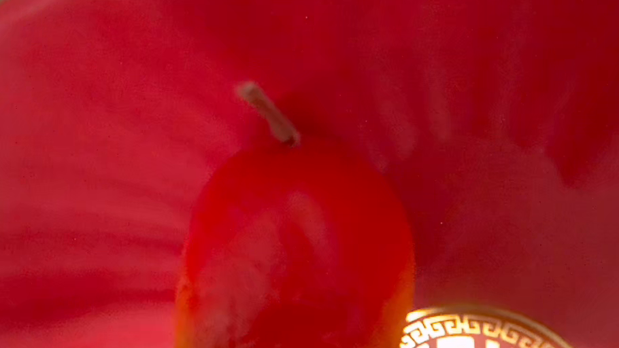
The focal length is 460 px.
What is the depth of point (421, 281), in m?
0.112
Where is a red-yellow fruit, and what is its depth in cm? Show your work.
Pixel: (291, 288)
Edge pixels: (178, 285), (399, 341)
Apparent span = sqrt((399 - 178)^2 + (341 - 285)^2) = 228 px
Real span: about 4.5 cm
Depth = focal length * real span / apparent span = 460 * 4.5 / 228 = 9.1 cm
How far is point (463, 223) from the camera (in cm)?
10.6
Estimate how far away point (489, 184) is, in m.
0.102
